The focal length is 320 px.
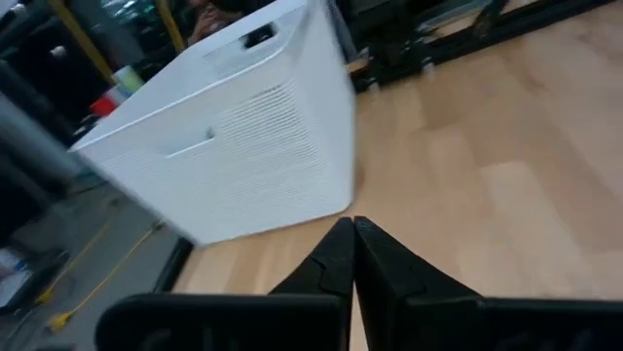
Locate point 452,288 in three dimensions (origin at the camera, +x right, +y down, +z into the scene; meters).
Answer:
(0.027, 0.021, 0.061)

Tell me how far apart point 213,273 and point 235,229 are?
0.066 meters

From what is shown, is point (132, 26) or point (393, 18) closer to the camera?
point (393, 18)

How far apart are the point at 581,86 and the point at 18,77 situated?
4.908 m

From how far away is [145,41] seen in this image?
10.974 ft

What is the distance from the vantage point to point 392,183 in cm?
41.3

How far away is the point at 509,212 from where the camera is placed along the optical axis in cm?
31.1

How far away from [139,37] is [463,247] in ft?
12.984

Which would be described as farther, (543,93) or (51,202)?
(51,202)

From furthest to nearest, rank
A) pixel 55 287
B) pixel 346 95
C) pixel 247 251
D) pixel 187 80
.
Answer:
pixel 55 287
pixel 187 80
pixel 346 95
pixel 247 251

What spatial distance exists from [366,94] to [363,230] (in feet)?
1.893

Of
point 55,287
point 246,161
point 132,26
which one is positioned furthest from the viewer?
point 132,26

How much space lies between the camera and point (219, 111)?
310 millimetres

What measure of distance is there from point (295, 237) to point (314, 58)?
228 mm

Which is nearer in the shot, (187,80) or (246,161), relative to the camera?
(246,161)

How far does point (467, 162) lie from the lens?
1.258 ft

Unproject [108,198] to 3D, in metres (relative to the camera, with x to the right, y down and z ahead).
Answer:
(-2.185, 0.210, 3.317)

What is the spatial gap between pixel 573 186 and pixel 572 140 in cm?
7.0

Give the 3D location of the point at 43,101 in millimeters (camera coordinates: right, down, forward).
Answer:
(-3194, -902, 3672)

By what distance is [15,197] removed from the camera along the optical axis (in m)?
3.349

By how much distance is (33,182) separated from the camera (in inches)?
137.01

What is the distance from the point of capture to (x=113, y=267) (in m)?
2.251

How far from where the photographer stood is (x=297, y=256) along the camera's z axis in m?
0.391
